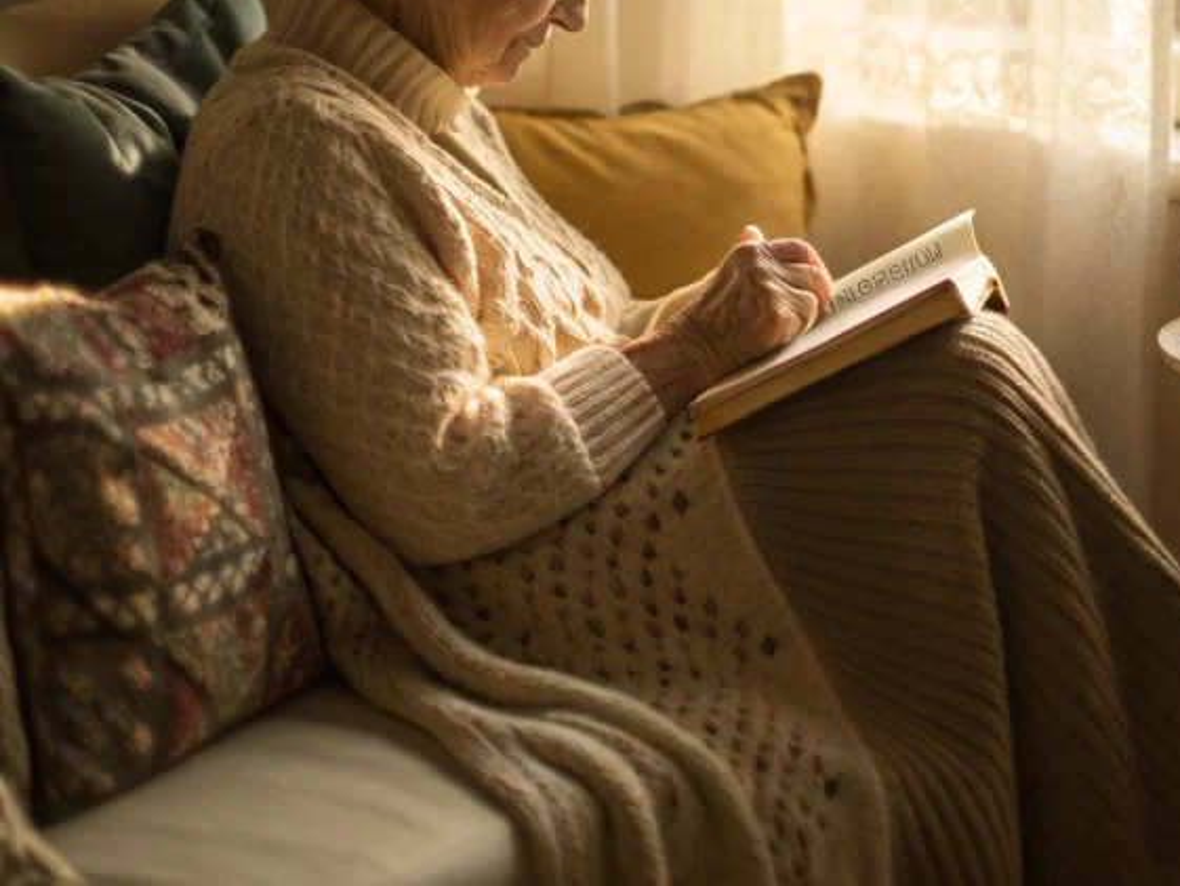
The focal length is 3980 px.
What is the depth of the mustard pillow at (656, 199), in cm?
302.0
